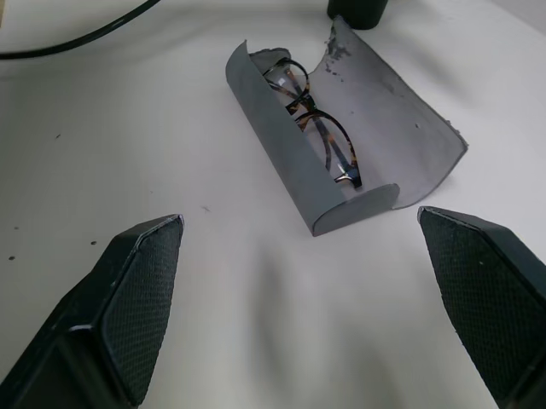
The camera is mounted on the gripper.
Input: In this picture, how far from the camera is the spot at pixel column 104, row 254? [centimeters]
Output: 6.8
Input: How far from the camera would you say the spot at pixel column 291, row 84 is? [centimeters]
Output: 26.7
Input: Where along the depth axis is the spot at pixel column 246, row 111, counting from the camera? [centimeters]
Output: 22.7
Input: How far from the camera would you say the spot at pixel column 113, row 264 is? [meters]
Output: 0.065
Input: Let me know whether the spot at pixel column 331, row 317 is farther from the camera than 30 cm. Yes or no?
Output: no
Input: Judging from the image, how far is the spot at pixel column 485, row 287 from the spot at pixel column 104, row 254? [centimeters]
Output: 8.0
